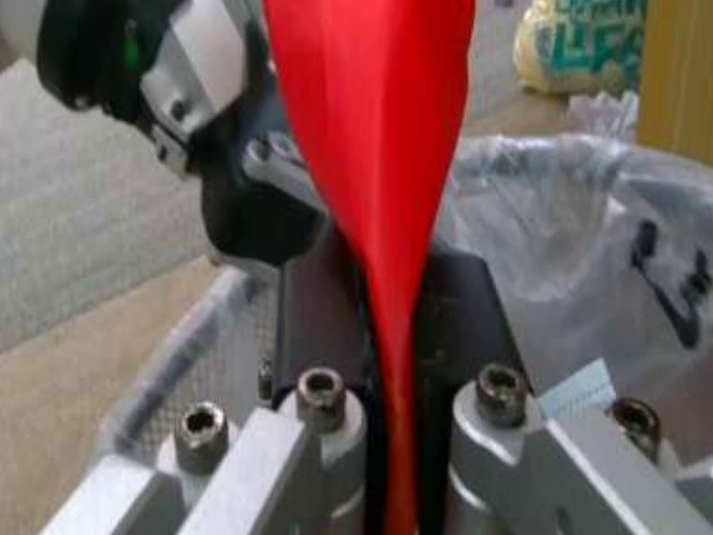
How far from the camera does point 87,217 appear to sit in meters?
1.061

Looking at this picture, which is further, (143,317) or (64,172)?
(64,172)

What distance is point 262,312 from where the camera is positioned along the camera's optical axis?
0.234 m

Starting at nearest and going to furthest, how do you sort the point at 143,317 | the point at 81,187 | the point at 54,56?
the point at 54,56, the point at 143,317, the point at 81,187

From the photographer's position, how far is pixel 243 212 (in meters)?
0.194

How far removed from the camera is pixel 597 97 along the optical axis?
3.151ft

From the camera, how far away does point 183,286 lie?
885 mm

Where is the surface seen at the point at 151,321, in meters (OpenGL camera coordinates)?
(-0.293, -0.057, -0.846)

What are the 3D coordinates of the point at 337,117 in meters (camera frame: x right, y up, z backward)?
(-0.004, 0.020, -0.107)

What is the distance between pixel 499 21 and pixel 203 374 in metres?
1.320

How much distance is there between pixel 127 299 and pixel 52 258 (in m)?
0.215

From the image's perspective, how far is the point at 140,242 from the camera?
98.5cm

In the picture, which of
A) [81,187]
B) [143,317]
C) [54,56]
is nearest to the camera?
[54,56]

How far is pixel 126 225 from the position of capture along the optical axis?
1.024 metres

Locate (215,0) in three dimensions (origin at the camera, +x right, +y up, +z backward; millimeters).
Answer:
(-46, 65, -193)

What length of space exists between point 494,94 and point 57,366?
0.838 metres

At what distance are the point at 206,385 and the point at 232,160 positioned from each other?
7.0 centimetres

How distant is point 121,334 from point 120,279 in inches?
4.38

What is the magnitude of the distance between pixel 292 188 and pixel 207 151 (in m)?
0.033

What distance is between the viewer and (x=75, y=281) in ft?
3.086

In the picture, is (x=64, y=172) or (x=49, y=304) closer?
(x=49, y=304)

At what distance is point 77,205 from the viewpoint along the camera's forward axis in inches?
43.04

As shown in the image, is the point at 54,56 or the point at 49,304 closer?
the point at 54,56
